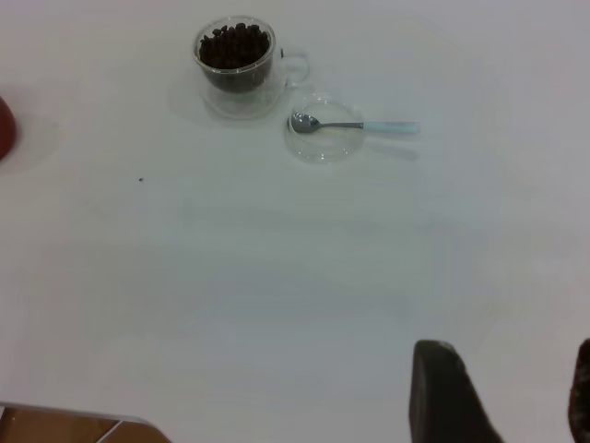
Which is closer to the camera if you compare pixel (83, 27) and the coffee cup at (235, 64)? coffee cup at (235, 64)
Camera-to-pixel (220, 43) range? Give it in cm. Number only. 58.3
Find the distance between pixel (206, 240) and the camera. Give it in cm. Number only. 54.3
